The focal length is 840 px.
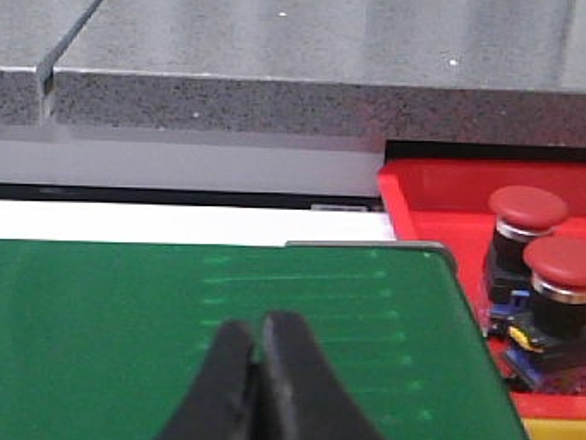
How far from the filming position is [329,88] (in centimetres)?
52.3

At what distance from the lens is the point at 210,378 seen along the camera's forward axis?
95mm

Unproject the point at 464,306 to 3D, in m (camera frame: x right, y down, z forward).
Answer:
(0.071, 0.035, 0.359)

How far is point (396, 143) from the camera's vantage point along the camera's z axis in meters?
0.55

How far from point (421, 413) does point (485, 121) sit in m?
0.28

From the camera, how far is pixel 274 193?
0.57m

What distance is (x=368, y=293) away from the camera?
14.19 inches

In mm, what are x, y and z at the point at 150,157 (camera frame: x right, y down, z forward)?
(-95, -41, 556)

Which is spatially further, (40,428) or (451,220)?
(451,220)

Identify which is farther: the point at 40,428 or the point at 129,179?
the point at 129,179

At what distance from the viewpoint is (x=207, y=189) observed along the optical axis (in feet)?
1.87

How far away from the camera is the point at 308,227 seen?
549mm

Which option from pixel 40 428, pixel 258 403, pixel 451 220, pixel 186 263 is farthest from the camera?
pixel 451 220

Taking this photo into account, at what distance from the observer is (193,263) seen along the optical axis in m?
0.37

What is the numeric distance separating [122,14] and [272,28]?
0.12m

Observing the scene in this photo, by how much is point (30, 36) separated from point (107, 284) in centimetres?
28.4

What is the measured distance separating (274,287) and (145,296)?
0.05 m

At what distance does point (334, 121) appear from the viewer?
0.54 m

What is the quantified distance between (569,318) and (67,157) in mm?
331

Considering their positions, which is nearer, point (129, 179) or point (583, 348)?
point (583, 348)

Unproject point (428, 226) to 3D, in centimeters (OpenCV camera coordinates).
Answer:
(8.8, 0.4, 55.6)

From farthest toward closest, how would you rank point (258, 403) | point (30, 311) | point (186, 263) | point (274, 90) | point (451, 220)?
point (451, 220) > point (274, 90) > point (186, 263) > point (30, 311) > point (258, 403)

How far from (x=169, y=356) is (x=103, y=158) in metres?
0.27
